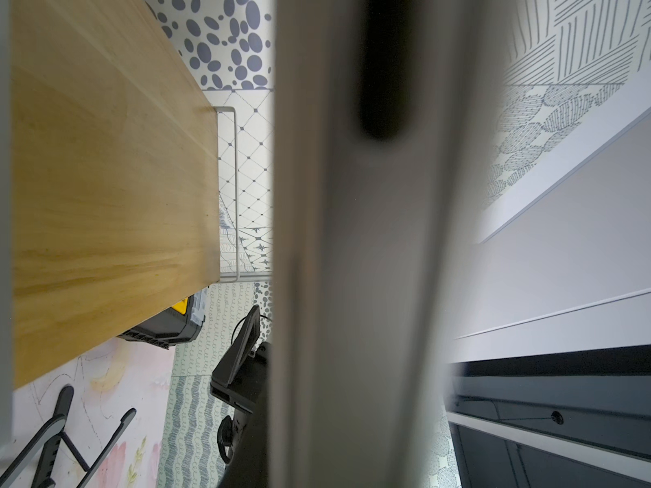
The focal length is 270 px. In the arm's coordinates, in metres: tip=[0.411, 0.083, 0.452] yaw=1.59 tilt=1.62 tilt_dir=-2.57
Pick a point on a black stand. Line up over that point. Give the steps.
Black stand: pixel (45, 434)
Where the gripper would land: (17, 424)
Error right in the picture ≈ 0.119 m
Error up in the picture ≈ 0.249 m, ignoring height (the point only appears below the landing spot because of the viewpoint)
Picture right, in the arm's axes = (cos(yaw), sin(yaw)) = (cos(1.59), sin(1.59)) = (-0.019, 1.000)
Picture up, in the arm's axes = (-sin(yaw), cos(yaw)) = (-1.000, -0.019)
Move = error right × picture right + error up × picture up = 0.119 × (-0.019, 1.000) + 0.249 × (-1.000, -0.019) = (-0.251, 0.114) m
Goal = tip + move = (0.411, 0.083) + (-0.251, 0.114) = (0.160, 0.197) m
Distance to move = √((-0.251)² + 0.114²) = 0.276 m
Lined up before moving (within 0.02 m)? 0.276 ≥ 0.02, so no
